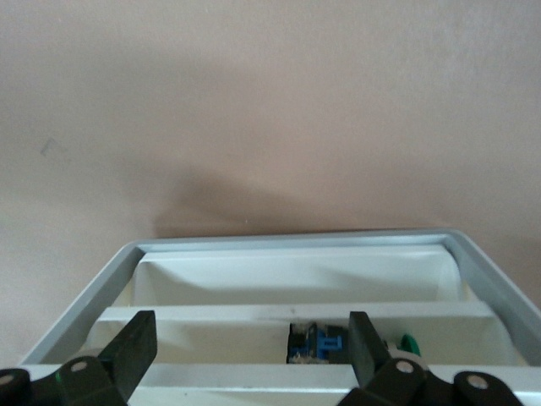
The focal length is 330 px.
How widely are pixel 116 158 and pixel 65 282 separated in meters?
0.160

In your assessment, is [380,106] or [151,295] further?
[151,295]

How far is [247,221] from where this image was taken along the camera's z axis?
0.932ft

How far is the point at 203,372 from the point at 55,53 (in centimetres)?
24.7

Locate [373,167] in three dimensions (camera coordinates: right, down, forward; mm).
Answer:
(77, -30, 253)

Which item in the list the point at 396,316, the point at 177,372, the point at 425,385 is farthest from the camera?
the point at 396,316

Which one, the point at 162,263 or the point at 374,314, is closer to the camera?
the point at 374,314

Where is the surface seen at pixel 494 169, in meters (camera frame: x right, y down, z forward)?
(0.166, -0.028, 0.243)

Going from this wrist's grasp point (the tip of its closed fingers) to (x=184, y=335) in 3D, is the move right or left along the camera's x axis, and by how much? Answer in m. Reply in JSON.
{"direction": "left", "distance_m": 0.048}

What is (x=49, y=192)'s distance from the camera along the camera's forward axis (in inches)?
11.52

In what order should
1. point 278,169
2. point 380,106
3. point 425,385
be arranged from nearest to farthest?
point 425,385 → point 380,106 → point 278,169

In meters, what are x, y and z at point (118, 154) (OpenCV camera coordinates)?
(-0.128, -0.043, 0.270)

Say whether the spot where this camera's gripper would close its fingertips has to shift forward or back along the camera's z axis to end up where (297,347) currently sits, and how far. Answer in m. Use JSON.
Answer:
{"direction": "forward", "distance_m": 0.032}

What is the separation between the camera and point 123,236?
0.305 meters

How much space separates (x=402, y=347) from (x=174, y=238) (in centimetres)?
20.0

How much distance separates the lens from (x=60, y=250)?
0.320 meters

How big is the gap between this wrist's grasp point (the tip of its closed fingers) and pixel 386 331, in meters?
0.089

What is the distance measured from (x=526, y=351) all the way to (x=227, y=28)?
0.854 ft

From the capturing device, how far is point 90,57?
0.240 metres

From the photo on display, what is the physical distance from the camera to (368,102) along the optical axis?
233mm

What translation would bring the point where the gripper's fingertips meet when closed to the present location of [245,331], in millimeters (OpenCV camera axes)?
(-7, 17, 43)

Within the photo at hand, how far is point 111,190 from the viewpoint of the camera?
0.935 ft

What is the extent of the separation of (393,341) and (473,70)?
18.5 cm

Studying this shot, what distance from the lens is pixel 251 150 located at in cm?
25.7

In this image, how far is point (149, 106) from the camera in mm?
251

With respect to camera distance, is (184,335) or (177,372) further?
(184,335)
